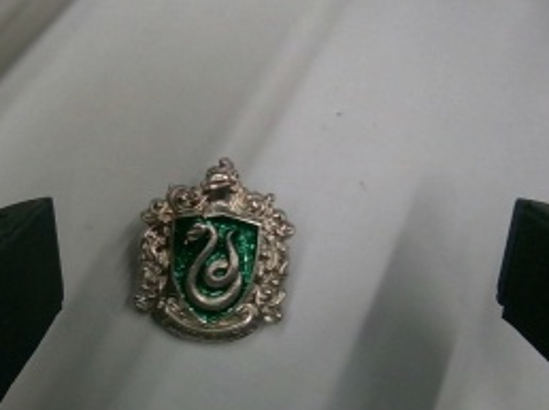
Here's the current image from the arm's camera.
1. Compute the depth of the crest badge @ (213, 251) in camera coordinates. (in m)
0.101 metres
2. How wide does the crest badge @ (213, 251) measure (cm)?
3.2 centimetres
